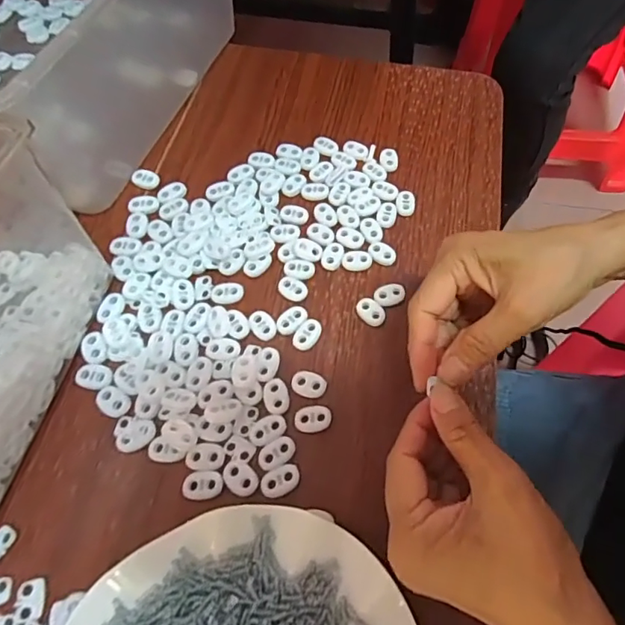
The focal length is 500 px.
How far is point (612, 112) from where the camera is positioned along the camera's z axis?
104.4cm

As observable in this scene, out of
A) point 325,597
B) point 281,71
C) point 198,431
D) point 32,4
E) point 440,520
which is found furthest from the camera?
point 32,4

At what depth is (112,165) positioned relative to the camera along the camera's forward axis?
16.90 inches

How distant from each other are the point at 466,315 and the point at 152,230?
0.247m

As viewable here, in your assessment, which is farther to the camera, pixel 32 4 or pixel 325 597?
pixel 32 4

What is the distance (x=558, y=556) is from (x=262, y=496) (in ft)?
0.555

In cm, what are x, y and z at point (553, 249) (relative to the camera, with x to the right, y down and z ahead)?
(13.3, -3.4, 25.4)

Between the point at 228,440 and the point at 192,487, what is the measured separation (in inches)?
1.21

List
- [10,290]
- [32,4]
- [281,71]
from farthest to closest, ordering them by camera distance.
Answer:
[32,4] > [281,71] > [10,290]

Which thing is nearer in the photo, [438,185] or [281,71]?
[438,185]

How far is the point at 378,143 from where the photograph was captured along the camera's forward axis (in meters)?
0.423

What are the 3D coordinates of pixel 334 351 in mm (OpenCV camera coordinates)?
(18, 24, 358)

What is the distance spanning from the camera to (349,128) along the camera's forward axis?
43.7 centimetres

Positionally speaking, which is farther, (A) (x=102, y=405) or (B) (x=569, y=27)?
(B) (x=569, y=27)

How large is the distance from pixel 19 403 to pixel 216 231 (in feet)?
0.515

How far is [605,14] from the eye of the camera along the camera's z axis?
0.543 meters

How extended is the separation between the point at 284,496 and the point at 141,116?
343 mm

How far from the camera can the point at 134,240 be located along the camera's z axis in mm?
405

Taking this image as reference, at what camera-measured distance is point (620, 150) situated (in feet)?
2.747

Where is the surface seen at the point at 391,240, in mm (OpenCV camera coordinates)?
(64, -58, 390)

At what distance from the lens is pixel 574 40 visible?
1.832 ft

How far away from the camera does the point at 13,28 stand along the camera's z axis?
1.703 feet

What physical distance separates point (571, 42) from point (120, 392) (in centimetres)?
63.7
